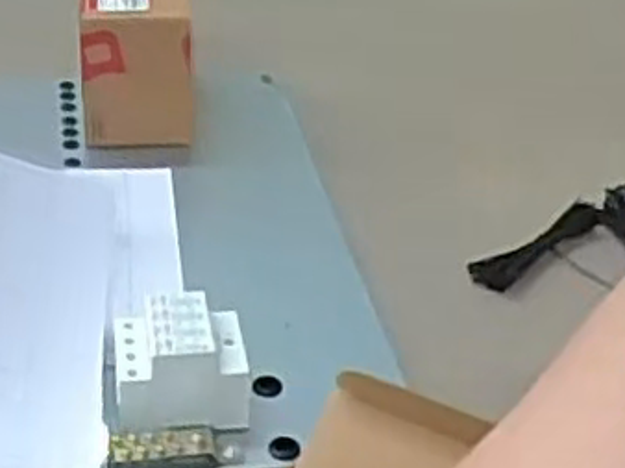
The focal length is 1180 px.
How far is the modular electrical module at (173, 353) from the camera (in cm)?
83.2
